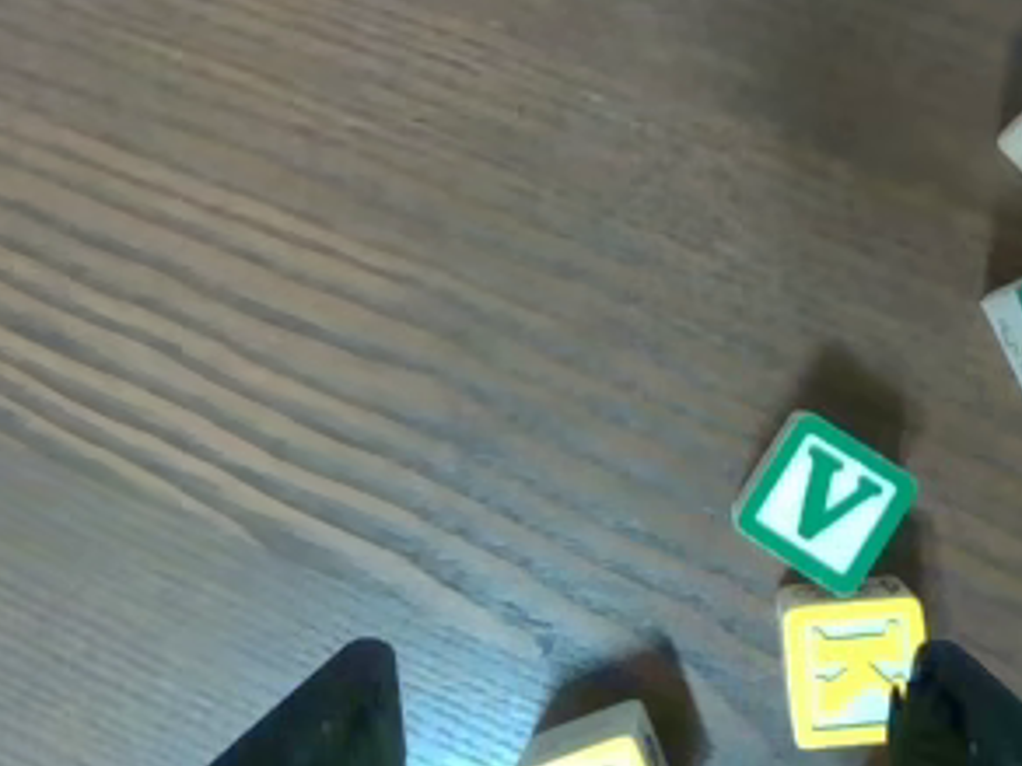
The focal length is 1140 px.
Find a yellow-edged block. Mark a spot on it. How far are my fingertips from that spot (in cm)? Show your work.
Where the fingertips would meet: at (626, 708), depth ≈ 9.5 cm
Yellow-edged block: at (852, 634), depth ≈ 24.5 cm
Ahead = object depth − fingertip depth = 24.5 − 9.5 = 15.0 cm
Right of the fingertips ≈ 4.7 cm
Down from the fingertips ≈ 3.7 cm
Straight-line distance = √(ahead² + right² + down²) = √(15.0² + 4.7² + 3.7²) = 16.1 cm
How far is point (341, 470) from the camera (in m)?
0.285
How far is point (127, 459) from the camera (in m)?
0.288
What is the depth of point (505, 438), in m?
0.283
